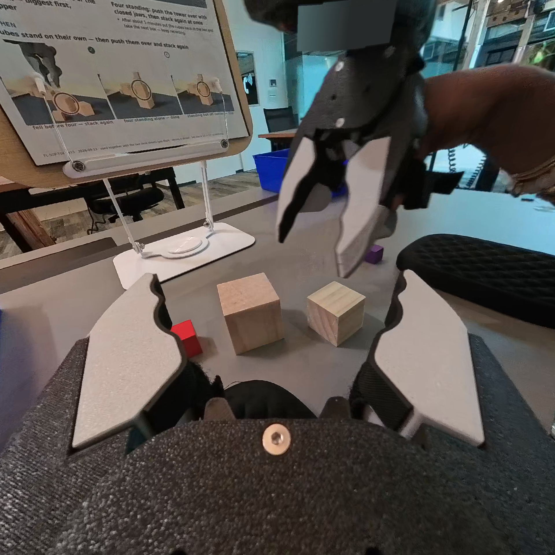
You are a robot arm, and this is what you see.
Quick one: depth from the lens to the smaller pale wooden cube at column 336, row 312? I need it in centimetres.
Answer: 20 cm
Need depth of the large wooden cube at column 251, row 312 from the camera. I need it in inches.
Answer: 8 in
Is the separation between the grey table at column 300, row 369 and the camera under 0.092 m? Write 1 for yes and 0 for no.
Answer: 0
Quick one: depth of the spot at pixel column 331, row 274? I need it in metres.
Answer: 0.32 m
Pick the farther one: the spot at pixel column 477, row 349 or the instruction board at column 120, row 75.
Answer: the instruction board at column 120, row 75
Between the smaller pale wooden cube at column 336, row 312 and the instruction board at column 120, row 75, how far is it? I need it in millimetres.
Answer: 380 mm
